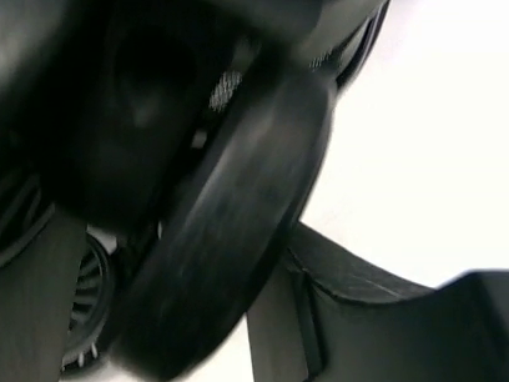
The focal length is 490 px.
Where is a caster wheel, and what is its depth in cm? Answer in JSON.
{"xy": [220, 227], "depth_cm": 5.7}
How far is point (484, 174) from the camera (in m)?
0.295
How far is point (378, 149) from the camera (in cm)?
29.1
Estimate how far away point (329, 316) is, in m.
0.058
